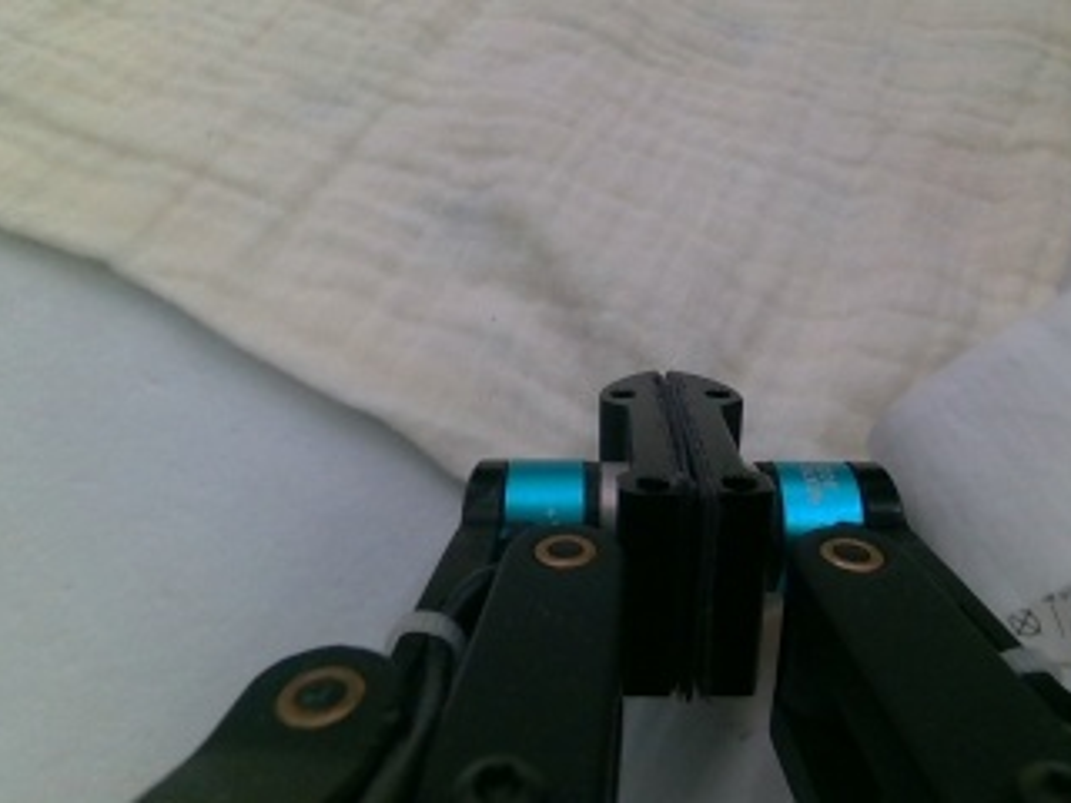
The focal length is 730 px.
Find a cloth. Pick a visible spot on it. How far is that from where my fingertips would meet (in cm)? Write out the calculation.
Where the fingertips would meet: at (654, 449), depth ≈ 11.4 cm
Cloth: at (553, 202), depth ≈ 14.4 cm
Forward = object depth - fingertip depth = 14.4 - 11.4 = 3.0 cm
Right of the fingertips ≈ -1.7 cm
Down from the fingertips ≈ -4.7 cm
Distance = sqrt(forward^2 + right^2 + down^2) = sqrt(3.0^2 + (-1.7)^2 + (-4.7)^2) = 5.8 cm
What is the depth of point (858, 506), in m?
0.080
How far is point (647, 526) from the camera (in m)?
0.077
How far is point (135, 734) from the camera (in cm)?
9.9
